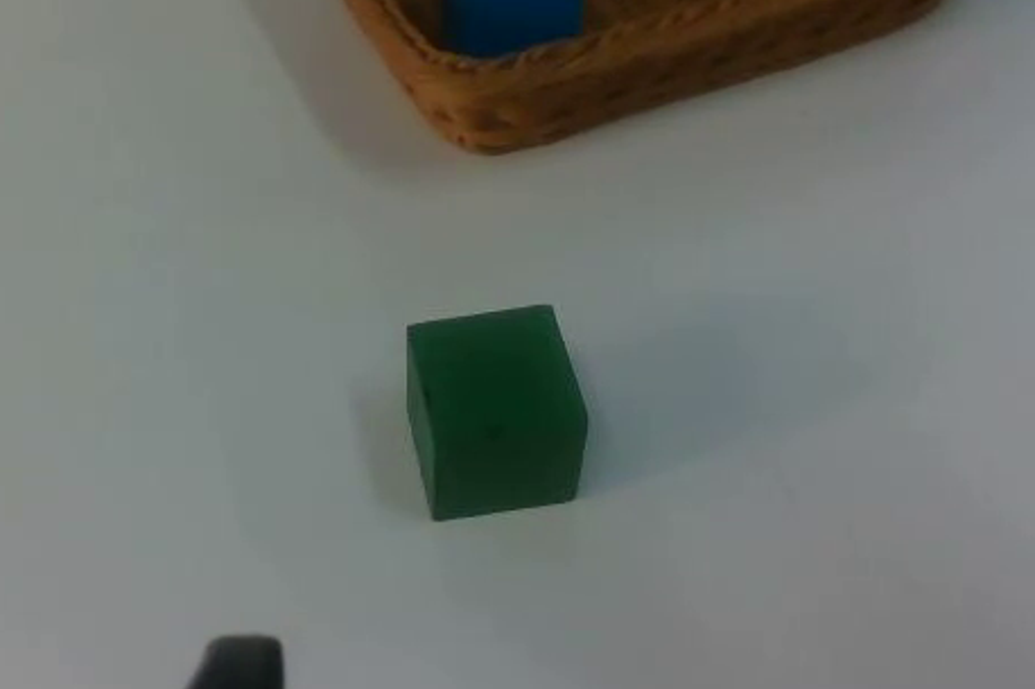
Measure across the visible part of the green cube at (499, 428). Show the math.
True span ≈ 6.5 cm
Edge pixels: (483, 315), (512, 509)
Span in the image = √((512 - 483)² + (509 - 315)²) = 196 px
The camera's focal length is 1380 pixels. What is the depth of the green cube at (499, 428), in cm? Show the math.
Distance from the camera = focal length · true span / span in the image = 1380 · 6.5 / 196 = 45.8 cm
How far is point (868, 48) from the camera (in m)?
0.606
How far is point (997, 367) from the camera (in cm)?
49.2
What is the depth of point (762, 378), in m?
0.494
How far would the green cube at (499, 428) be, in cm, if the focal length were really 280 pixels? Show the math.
Distance from the camera = focal length · true span / span in the image = 280 · 6.5 / 196 = 9.3 cm
